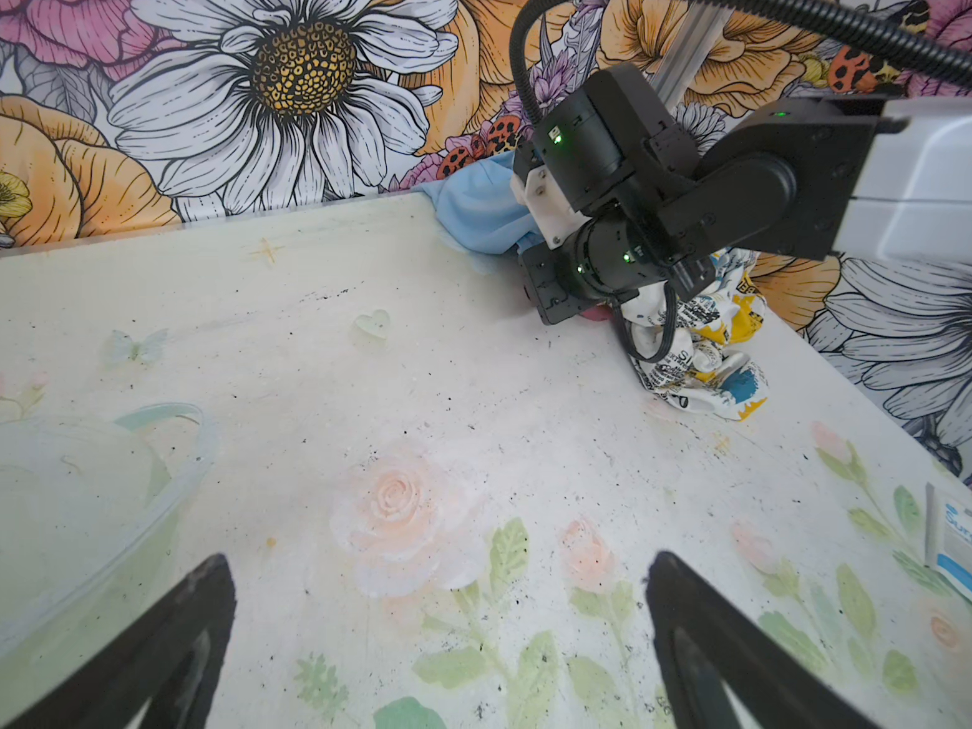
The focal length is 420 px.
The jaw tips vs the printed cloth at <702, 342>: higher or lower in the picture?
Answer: Lower
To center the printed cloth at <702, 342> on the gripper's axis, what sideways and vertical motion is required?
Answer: 268 millimeters to the right, 105 millimeters down
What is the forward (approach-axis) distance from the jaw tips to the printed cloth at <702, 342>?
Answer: Approx. 317 millimeters
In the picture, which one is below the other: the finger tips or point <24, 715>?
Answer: Point <24, 715>
